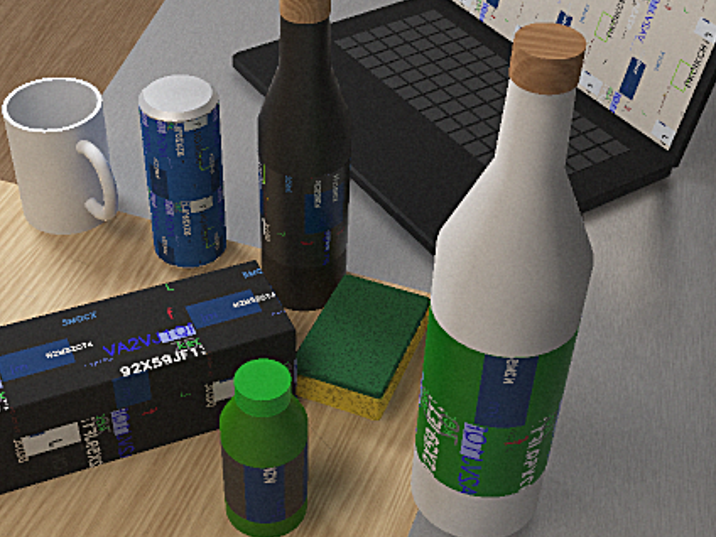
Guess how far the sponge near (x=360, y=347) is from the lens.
73.5 cm
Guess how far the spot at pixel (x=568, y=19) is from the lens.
98.1 cm
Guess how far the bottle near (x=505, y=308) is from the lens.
54.0 cm
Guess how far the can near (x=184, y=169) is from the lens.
76.4 cm
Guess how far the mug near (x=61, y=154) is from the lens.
80.4 cm
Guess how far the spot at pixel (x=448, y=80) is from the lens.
100.3 cm
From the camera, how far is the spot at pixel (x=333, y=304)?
76.4 cm
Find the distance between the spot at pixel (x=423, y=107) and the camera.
97.0 cm
